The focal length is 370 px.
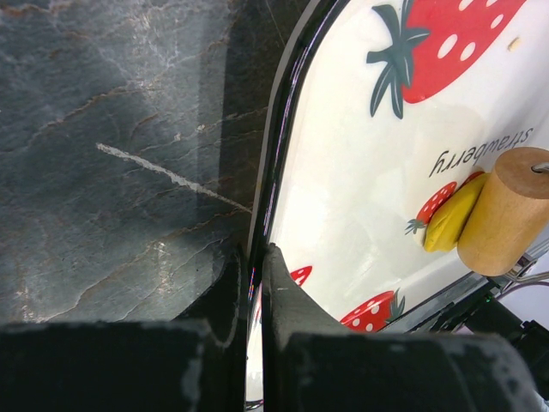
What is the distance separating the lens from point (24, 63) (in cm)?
7.2

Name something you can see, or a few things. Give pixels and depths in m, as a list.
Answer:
- wooden roller (509, 210): 0.226 m
- dough (450, 223): 0.253 m

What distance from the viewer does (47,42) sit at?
73mm

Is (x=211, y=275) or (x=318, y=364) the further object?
(x=211, y=275)

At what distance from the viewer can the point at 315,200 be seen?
0.511ft

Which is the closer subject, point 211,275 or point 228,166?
point 228,166

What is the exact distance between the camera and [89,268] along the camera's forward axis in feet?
0.371

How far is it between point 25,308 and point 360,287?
0.652 ft

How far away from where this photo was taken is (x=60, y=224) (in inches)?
3.87

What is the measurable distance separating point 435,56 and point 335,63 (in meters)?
0.053

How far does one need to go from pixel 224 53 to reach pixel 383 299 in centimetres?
25.6

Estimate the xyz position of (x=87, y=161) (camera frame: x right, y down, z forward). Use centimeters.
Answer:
(-4.7, -1.1, 9.2)

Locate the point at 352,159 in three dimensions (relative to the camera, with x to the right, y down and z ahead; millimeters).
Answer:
(32, -19, 153)

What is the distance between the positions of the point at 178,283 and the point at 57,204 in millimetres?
61

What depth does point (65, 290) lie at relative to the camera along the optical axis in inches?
4.45

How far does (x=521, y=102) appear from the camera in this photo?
22.0cm

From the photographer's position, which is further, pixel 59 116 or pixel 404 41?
pixel 404 41

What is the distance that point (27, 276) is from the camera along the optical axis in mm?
102
